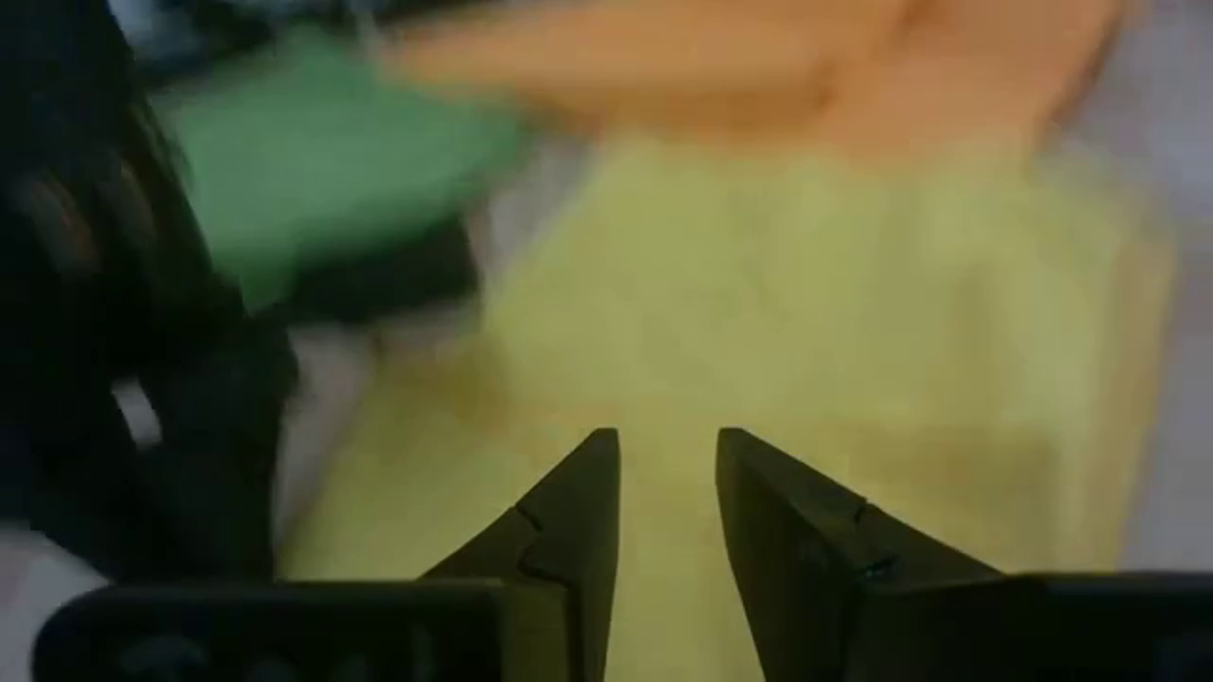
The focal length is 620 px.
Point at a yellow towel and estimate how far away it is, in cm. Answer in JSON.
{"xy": [903, 321], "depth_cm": 19.0}
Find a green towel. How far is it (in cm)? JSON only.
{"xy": [334, 158], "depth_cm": 33.4}
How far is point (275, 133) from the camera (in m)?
0.369
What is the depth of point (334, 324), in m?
0.164
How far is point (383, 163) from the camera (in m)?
0.318
